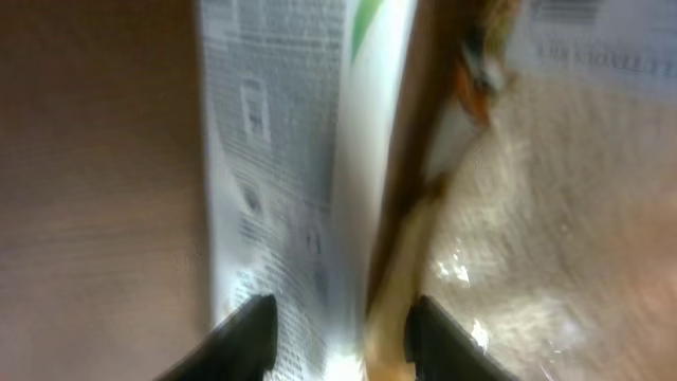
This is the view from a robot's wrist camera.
fingertips—the white printed packet at (277, 159) distance in millimeters? Roughly is fine. Estimated at 56 mm.
